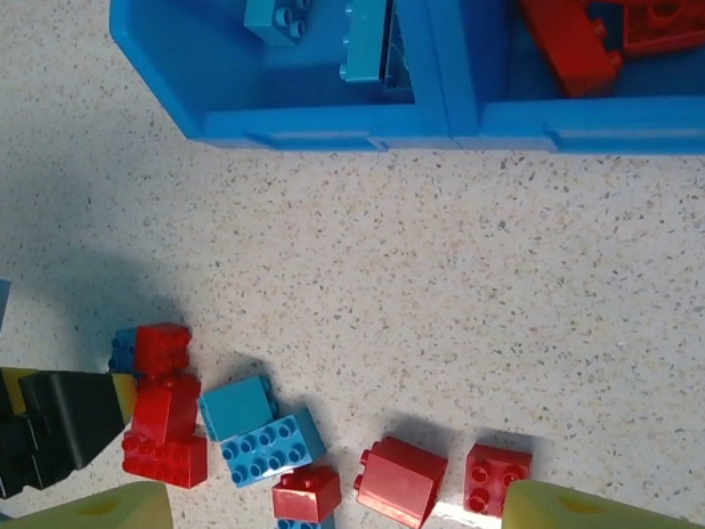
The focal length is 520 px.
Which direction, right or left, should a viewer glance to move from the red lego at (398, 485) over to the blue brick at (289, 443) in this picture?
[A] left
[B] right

A

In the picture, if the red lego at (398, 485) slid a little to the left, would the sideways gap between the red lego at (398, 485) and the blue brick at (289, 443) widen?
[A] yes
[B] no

B

